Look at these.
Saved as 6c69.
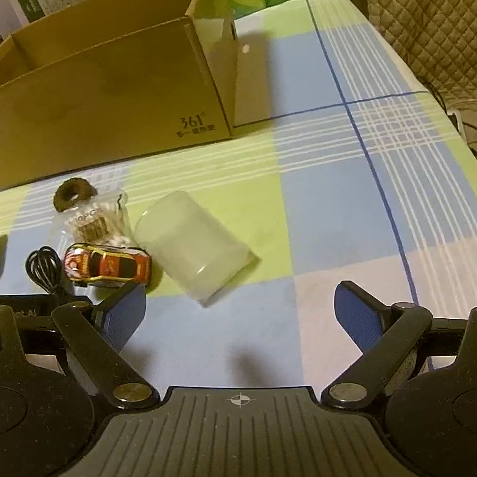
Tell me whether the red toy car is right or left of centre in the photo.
left
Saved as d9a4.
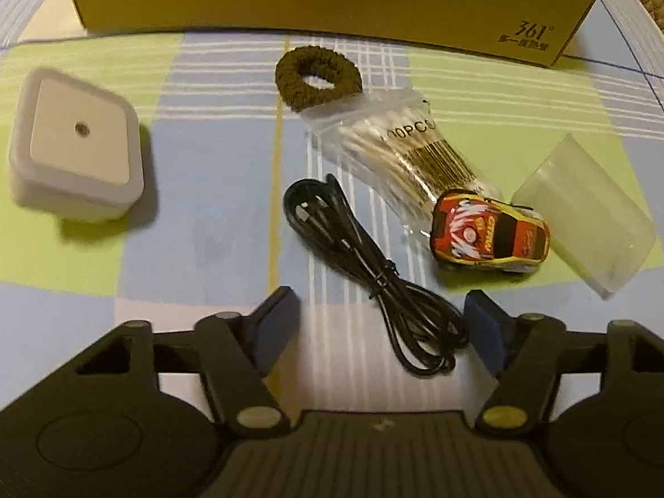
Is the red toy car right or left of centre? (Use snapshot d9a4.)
right
